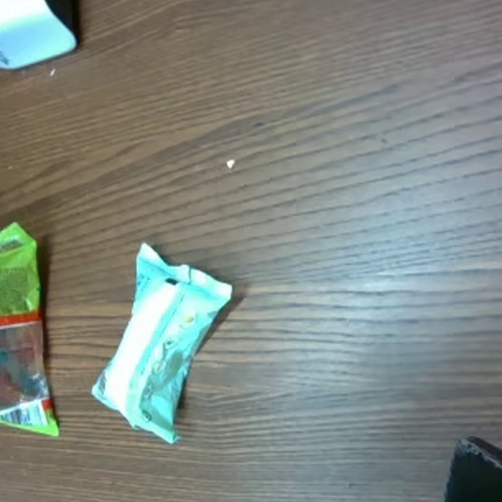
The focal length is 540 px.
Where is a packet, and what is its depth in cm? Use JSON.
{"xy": [181, 298], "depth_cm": 35.7}
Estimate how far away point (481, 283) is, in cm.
31.4
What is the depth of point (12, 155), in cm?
47.3
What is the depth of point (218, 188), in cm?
38.9
